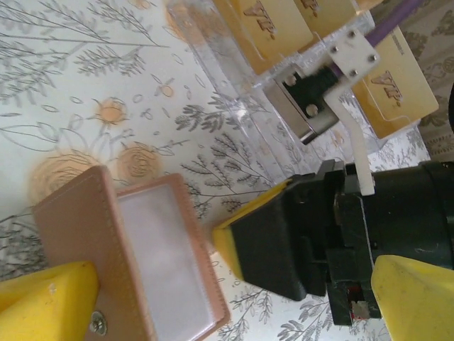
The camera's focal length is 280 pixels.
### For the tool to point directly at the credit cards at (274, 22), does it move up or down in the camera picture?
Up.

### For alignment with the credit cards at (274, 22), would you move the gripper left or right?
Right.

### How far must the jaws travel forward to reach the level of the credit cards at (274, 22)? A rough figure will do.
19 centimetres.

